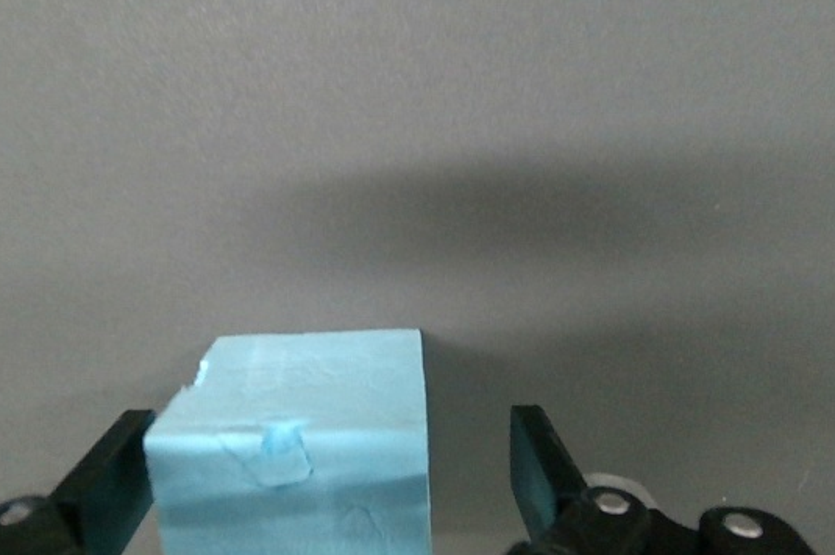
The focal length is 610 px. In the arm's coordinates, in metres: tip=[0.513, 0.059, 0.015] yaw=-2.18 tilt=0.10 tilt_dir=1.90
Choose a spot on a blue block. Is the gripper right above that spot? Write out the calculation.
Blue block: pixel (291, 462)
Spot straight below the gripper: (336, 447)
Error right in the picture ≈ -0.005 m
Error up in the picture ≈ 0.018 m (measured in the arm's xy plane; from this camera angle, the point appears below the landing spot)
Picture right, in the arm's axes = (cos(yaw), sin(yaw)) = (cos(-2.18), sin(-2.18)) = (-0.572, -0.820)
Picture up, in the arm's axes = (-sin(yaw), cos(yaw)) = (0.820, -0.572)
Move = error right × picture right + error up × picture up = -0.005 × (-0.572, -0.820) + 0.018 × (0.820, -0.572) = (0.018, -0.006) m
New position = tip + move = (0.513, 0.059) + (0.018, -0.006) = (0.531, 0.053) m
Distance to move = √(0.018² + (-0.006)²) = 0.019 m
Lined up (within 0.02 m)? 0.019 < 0.02, so yes
